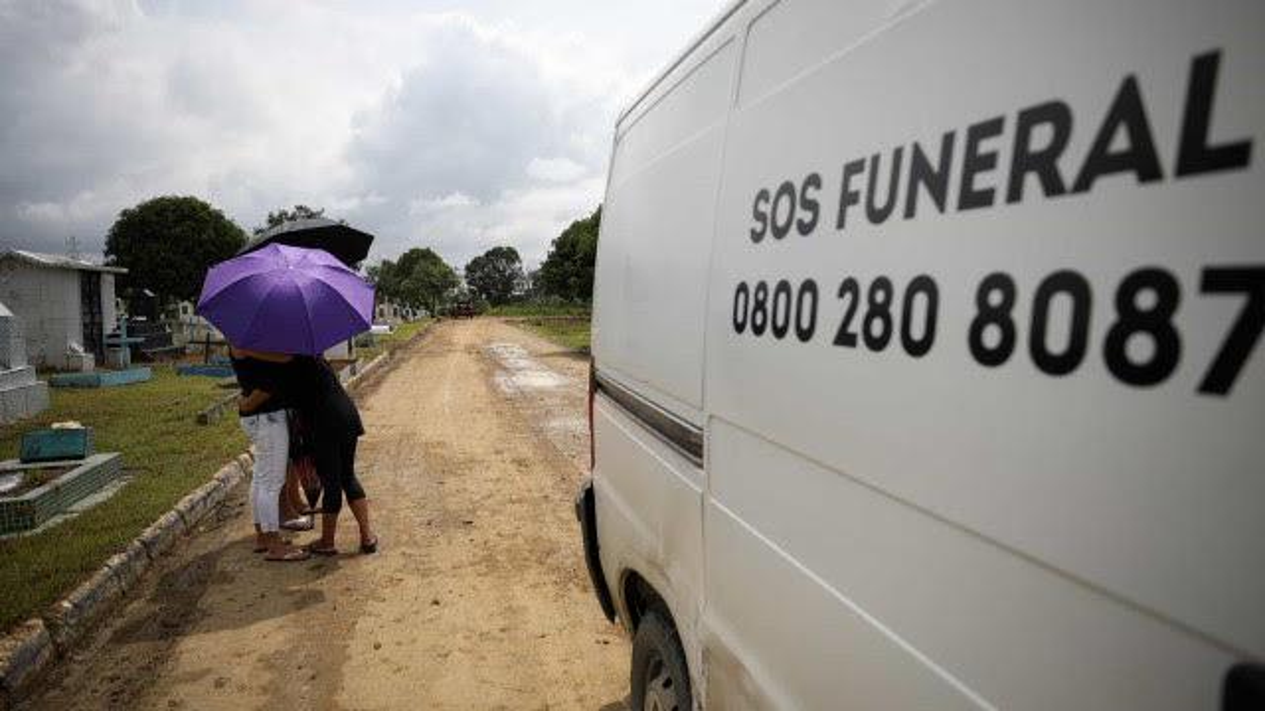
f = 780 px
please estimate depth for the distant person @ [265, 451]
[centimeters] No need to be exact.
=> The camera is 451 cm from the distant person @ [265, 451].
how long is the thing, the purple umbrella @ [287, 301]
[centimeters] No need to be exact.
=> That's around 92 cm.
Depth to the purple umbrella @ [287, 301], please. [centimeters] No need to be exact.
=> About 413 cm from the camera.
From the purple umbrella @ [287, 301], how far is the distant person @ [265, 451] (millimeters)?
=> It comes to 975 mm.
